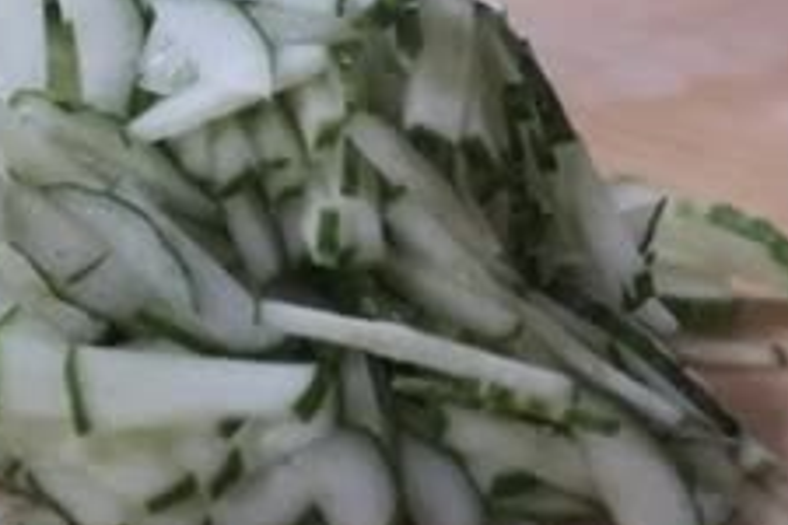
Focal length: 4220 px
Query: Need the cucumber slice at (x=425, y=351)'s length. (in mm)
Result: 50 mm.
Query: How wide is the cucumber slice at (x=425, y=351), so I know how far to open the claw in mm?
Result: 5 mm.
